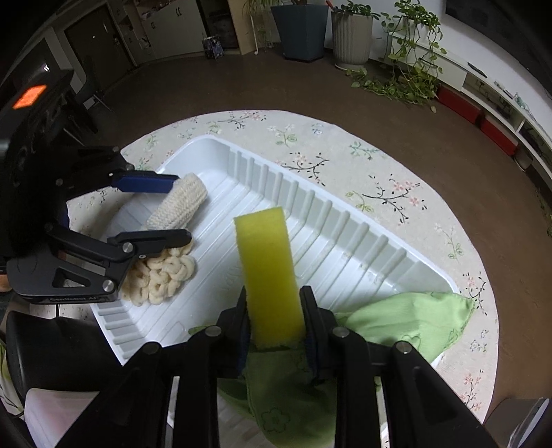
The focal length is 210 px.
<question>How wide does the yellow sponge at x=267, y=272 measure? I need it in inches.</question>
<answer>0.9 inches</answer>
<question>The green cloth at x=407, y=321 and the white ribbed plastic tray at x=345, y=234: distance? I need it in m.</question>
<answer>0.075 meters</answer>
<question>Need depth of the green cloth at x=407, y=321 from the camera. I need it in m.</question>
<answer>0.091 meters</answer>
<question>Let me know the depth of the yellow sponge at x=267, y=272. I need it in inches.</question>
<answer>3.7 inches</answer>
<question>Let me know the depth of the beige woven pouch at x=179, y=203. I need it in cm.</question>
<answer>14.8 centimeters</answer>
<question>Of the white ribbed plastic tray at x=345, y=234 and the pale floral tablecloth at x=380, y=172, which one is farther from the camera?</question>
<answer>The pale floral tablecloth</answer>
